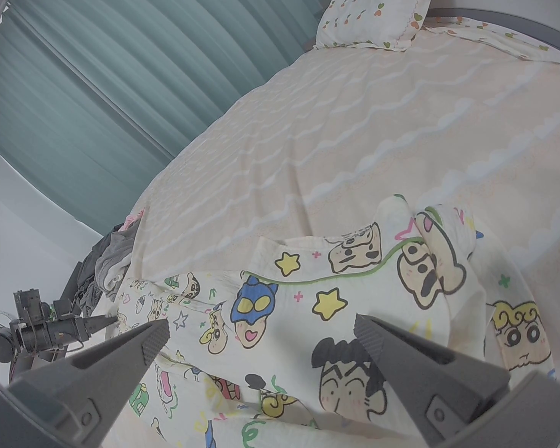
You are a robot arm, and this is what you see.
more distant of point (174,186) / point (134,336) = point (174,186)
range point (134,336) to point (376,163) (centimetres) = 23.3
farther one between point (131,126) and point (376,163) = point (131,126)
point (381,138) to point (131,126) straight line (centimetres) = 176.9
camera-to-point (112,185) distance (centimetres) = 154.5
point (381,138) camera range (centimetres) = 20.6
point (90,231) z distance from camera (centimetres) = 179.7
